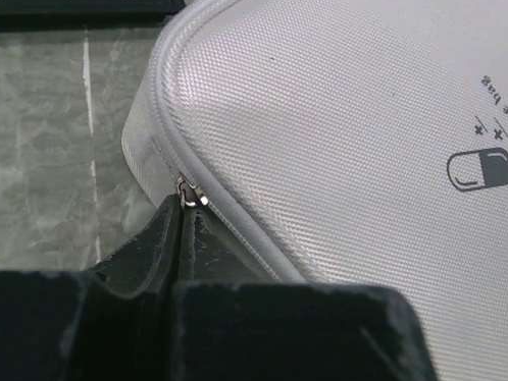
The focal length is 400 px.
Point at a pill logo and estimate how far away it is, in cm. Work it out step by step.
Pixel: (477, 169)
Edges: (478, 150), (483, 188)
Apparent size = sqrt((483 - 478)^2 + (188 - 150)^2) = 38 px
Real size ≈ 1.6 cm
Depth = focal length * real size / apparent size = 400 * 1.6 / 38 = 16.8 cm
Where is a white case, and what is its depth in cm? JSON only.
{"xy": [329, 91], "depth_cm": 14.8}
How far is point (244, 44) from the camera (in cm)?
14.2
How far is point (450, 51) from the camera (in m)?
0.180
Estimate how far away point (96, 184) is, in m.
0.204
